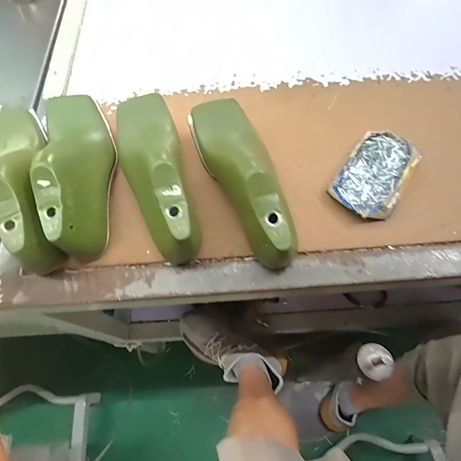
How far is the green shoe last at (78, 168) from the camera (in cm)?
39.5
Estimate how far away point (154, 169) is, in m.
0.345
